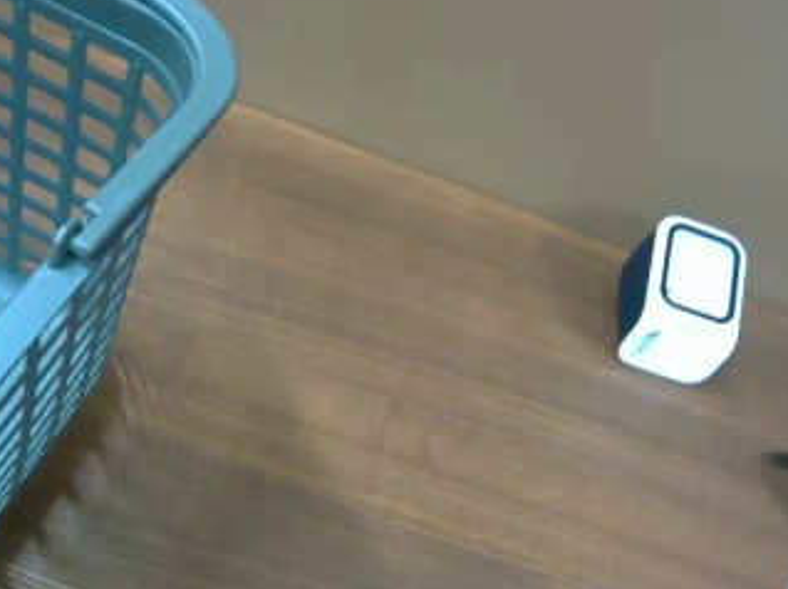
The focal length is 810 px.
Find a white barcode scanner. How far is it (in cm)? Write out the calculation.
Position in the image: (685, 275)
Endpoints: (671, 378), (689, 219)
Span in pixels = sqrt((689 - 671)^2 + (378 - 219)^2) = 160 px
True span: about 14.4 cm
Distance from the camera = focal length * true span / span in pixels = 810 * 14.4 / 160 = 72.9 cm
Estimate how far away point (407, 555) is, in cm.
57.1
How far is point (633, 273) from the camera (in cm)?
74.4
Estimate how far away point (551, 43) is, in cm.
67.8
